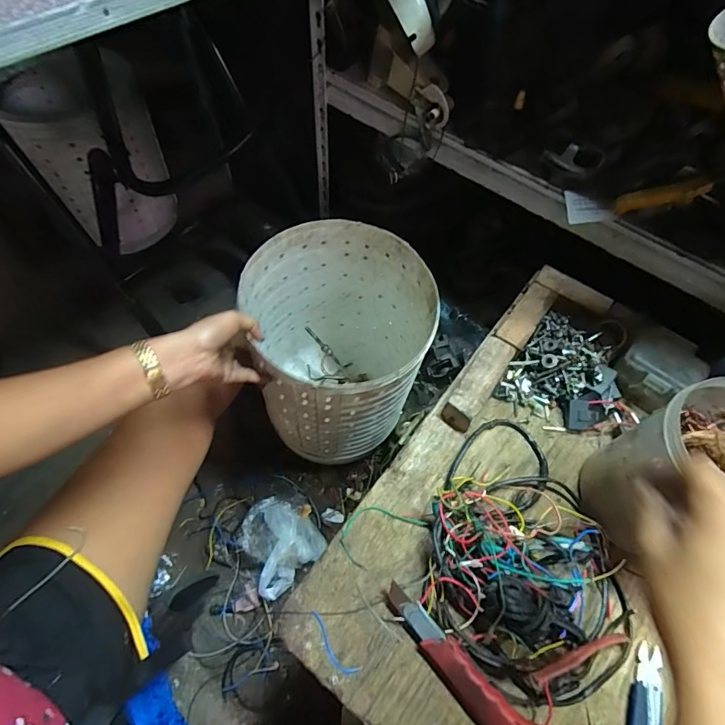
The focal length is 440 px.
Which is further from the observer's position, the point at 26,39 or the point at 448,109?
the point at 448,109

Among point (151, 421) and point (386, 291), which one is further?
point (386, 291)

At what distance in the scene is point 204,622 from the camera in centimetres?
70.0

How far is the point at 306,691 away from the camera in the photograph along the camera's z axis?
26.16 inches

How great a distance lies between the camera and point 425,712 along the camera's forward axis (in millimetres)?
407

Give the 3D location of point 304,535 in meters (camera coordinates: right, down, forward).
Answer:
(-0.099, 0.295, 0.752)

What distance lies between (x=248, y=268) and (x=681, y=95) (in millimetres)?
622

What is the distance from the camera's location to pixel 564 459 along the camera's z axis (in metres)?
0.540

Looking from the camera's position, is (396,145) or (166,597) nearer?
(166,597)

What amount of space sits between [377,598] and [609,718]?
234 millimetres

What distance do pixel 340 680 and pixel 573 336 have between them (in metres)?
0.470

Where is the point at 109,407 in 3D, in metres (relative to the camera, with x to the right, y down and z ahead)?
(-0.237, 0.042, 0.413)

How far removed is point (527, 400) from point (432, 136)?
0.443 metres

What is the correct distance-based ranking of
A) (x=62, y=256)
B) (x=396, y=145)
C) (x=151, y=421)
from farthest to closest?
(x=62, y=256) > (x=396, y=145) > (x=151, y=421)

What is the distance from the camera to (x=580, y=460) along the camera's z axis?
0.537m

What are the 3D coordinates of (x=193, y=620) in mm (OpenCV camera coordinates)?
(-265, 405, 691)

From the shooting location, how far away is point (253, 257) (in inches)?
22.36

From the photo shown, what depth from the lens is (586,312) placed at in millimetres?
612

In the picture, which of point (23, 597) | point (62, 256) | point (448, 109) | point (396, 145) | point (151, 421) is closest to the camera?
point (23, 597)

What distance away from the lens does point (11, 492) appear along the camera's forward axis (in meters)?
0.781

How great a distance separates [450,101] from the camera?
68.3cm

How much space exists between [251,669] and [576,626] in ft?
1.650

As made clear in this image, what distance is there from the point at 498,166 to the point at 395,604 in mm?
619
